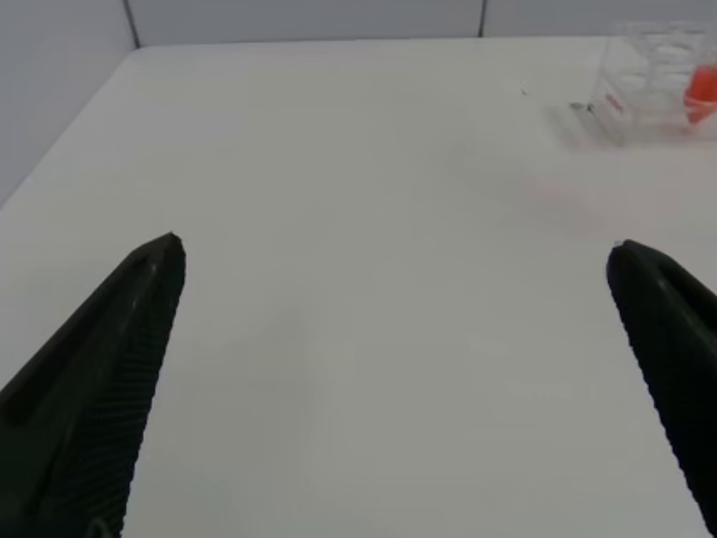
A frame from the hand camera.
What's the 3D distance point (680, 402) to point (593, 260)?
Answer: 27.1 cm.
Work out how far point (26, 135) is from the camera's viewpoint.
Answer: 42.7 cm.
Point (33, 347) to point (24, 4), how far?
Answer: 29.2 cm.
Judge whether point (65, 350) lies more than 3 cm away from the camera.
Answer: Yes.
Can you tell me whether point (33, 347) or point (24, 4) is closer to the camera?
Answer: Point (33, 347).
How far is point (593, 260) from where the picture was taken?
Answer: 34.5 cm.
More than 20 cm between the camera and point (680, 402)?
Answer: No.
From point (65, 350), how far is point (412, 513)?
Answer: 19.0 cm.
